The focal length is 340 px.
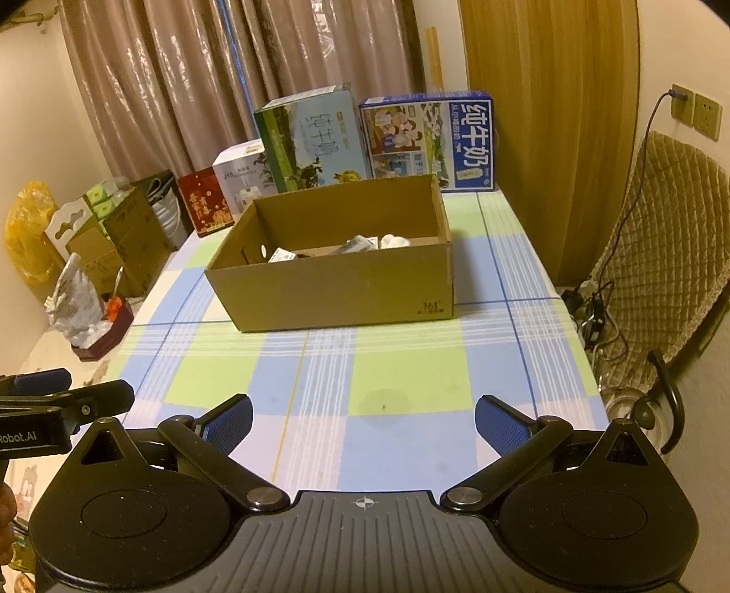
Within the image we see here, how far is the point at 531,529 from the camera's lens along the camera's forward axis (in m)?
0.045

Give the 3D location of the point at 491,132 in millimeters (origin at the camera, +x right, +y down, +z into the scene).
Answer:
(266, -389, 614)

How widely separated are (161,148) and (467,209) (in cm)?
166.7

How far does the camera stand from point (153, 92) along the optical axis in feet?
3.931

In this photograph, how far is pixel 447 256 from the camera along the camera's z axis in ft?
1.307

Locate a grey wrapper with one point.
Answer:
(356, 247)

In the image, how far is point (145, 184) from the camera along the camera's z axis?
144.9 centimetres

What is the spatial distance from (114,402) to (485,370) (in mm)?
390

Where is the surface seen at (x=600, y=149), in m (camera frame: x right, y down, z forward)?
(0.643, -0.457, 0.691)

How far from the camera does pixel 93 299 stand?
3.395ft

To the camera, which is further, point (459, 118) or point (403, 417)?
point (459, 118)

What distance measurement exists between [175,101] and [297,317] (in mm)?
1585

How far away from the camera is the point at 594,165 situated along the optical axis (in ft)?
2.388

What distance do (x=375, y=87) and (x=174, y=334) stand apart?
4.603ft

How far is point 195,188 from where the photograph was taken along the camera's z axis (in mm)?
714

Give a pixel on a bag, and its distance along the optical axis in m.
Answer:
[73,297], 0.962 m

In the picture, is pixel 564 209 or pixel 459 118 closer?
pixel 459 118

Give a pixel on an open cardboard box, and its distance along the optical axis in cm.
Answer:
(338, 297), 45.7 cm

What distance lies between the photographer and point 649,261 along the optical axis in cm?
62.6

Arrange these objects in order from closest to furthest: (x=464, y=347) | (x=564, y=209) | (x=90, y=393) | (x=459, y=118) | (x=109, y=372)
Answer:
(x=90, y=393) → (x=464, y=347) → (x=109, y=372) → (x=459, y=118) → (x=564, y=209)
